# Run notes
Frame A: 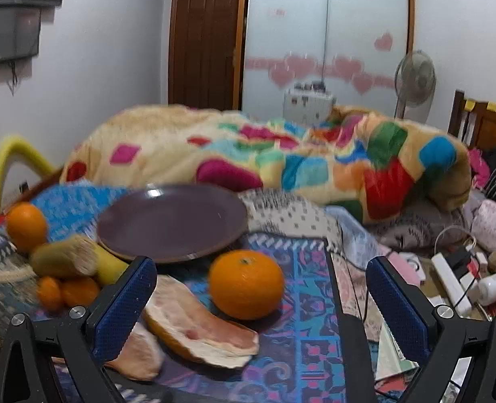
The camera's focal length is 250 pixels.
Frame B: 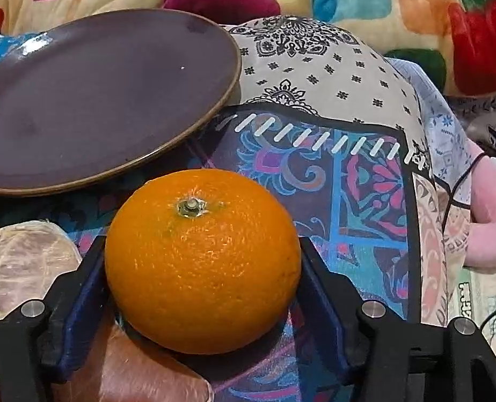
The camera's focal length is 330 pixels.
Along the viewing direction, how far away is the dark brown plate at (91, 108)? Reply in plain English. Somewhere near 17.7 centimetres.
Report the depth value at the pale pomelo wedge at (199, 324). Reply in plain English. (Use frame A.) Depth: 16.7 centimetres.
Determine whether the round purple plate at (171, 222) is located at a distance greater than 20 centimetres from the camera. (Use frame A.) yes
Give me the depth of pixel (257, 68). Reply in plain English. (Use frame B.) About 20.4 centimetres.
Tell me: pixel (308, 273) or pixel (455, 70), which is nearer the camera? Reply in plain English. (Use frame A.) The nearer one is pixel (308, 273).
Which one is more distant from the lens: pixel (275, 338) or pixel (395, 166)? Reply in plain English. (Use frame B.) Farther: pixel (395, 166)
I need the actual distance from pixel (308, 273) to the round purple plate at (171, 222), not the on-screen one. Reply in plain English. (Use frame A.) Roughly 18.4 centimetres in a straight line.
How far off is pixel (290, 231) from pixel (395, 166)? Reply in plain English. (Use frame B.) About 8.9 centimetres, straight-line.
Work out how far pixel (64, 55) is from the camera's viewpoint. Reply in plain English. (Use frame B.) I'd say 21.1 centimetres.
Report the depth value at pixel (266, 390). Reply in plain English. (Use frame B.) About 10.3 centimetres.
